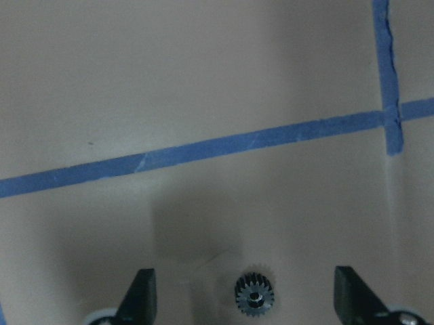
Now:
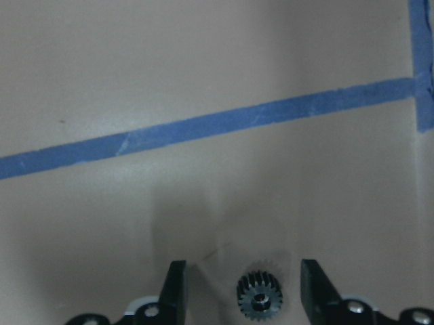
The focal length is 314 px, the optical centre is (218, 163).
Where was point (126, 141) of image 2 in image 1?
[143, 160]
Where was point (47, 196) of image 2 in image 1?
[74, 206]
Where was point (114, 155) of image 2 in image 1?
[132, 172]
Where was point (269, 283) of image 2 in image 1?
[262, 283]
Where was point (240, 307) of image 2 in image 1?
[237, 304]
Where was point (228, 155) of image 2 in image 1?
[228, 173]
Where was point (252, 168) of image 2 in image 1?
[248, 184]
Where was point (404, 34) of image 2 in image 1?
[374, 76]
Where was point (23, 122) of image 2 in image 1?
[57, 144]
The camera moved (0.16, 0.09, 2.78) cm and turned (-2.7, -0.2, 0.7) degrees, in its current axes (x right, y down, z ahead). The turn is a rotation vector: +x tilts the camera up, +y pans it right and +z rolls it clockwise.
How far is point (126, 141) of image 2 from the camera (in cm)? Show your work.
Same point in image 1: (143, 160)
Lens distortion: small
With the camera's turn undone = (143, 160) rotated by (2.7, 0.2, -0.7) degrees = (144, 146)
Disparity in x = 144 - 126 = 18 px
Pixels from centre = 144 - 218 = -74 px
Depth = (focal length * move right - pixels from centre * move ahead) / disparity = (314 * 0.16 - (-74) * 2.78) / 18 = (50.24 - (-205.72)) / 18 = 255.96 / 18 = 14.2 cm
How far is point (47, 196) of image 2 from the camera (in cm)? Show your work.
Same point in image 1: (74, 206)
Lens distortion: small
With the camera's turn undone = (74, 206) rotated by (2.7, 0.2, -0.7) degrees = (77, 193)
Disparity in x = 77 - 47 = 30 px
Pixels from centre = 77 - 218 = -141 px
Depth = (focal length * move right - pixels from centre * move ahead) / disparity = (314 * 0.16 - (-141) * 2.78) / 30 = (50.24 - (-391.98)) / 30 = 442.22 / 30 = 14.7 cm
